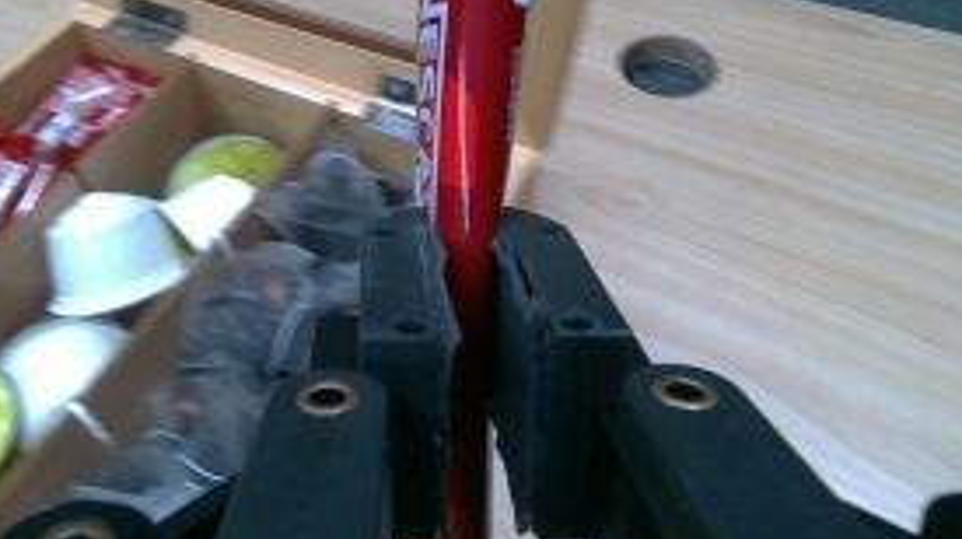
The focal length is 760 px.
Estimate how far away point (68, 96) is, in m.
0.334
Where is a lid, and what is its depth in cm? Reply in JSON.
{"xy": [316, 19], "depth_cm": 30.0}
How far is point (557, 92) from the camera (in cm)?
26.2
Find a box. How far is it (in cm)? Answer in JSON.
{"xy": [285, 75], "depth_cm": 30.0}
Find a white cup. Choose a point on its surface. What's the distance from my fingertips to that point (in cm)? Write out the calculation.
Where the fingertips would meet: at (453, 275), depth ~ 11.2 cm
White cup: at (113, 260), depth ~ 25.9 cm
Ahead = object depth - fingertip depth = 25.9 - 11.2 = 14.7 cm
Right of the fingertips ~ -10.4 cm
Down from the fingertips ~ 0.6 cm
Straight-line distance = sqrt(ahead**2 + right**2 + down**2) = sqrt(14.7**2 + (-10.4)**2 + 0.6**2) = 18.0 cm
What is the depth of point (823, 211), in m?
0.328
